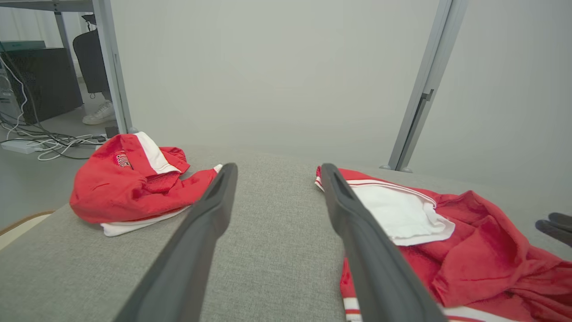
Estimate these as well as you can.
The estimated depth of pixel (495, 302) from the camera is 18.9 cm.
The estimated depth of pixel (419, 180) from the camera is 41.1 cm.
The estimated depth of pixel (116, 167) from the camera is 28.4 cm.
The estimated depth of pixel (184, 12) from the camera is 63.8 cm.
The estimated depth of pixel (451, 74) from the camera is 59.5 cm.
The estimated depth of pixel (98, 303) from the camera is 17.8 cm.
